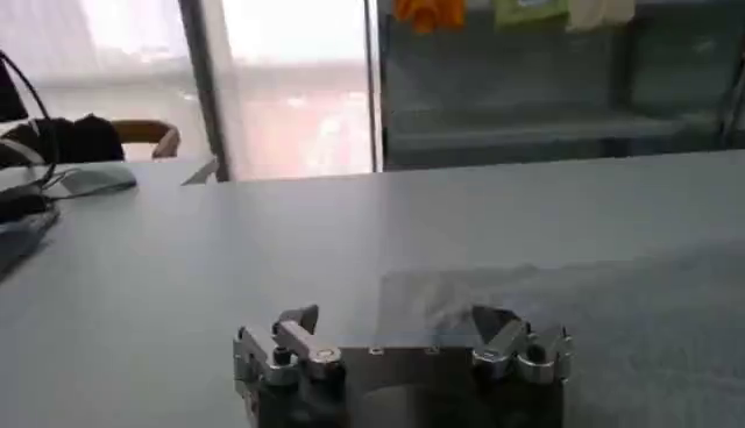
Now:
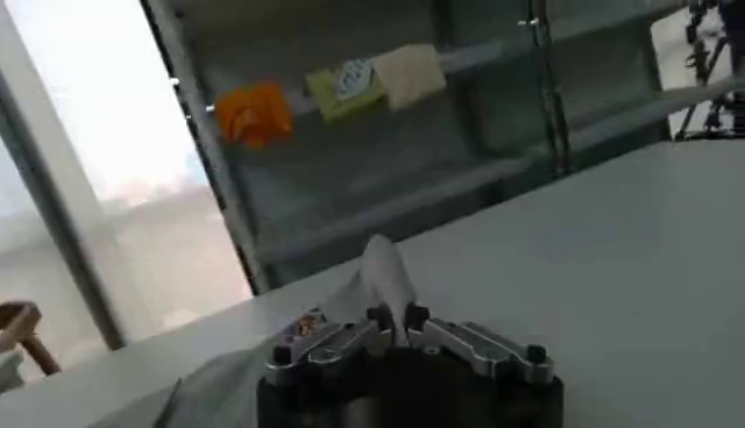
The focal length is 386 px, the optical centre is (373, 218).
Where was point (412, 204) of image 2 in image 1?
[547, 135]
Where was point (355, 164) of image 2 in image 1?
[489, 80]
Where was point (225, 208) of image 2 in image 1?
[383, 86]
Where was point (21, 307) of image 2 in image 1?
[167, 129]
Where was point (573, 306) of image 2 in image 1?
out of view
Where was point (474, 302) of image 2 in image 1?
[696, 221]
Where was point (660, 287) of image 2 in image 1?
out of view
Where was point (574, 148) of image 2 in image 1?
[738, 126]
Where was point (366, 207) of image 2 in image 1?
[496, 125]
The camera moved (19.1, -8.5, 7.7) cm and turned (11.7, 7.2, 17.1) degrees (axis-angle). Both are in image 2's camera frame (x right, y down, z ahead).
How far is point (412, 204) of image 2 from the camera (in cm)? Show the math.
Same point in image 1: (547, 135)
Lens distortion: small
Corrected for the turn = (547, 135) rotated by (-11.7, -7.2, -17.1) degrees = (469, 179)
Shift in x = 469 − 412 = 57 px
Pixels from centre = 469 − 373 = 96 px
Depth = (focal length × move right − pixels from centre × move ahead) ÷ shift = (386 × 19.1 − 96 × 7.7) ÷ 57 = (7372.6 − 739.2) ÷ 57 = 6633.4 ÷ 57 = 116.4 cm
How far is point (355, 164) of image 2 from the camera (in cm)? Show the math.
Same point in image 1: (489, 80)
Lens distortion: small
Corrected for the turn = (489, 80) rotated by (-11.7, -7.2, -17.1) degrees = (403, 147)
Shift in x = 403 − 355 = 48 px
Pixels from centre = 403 − 373 = 30 px
Depth = (focal length × move right − pixels from centre × move ahead) ÷ shift = (386 × 19.1 − 30 × 7.7) ÷ 48 = (7372.6 − 231) ÷ 48 = 7141.6 ÷ 48 = 148.8 cm
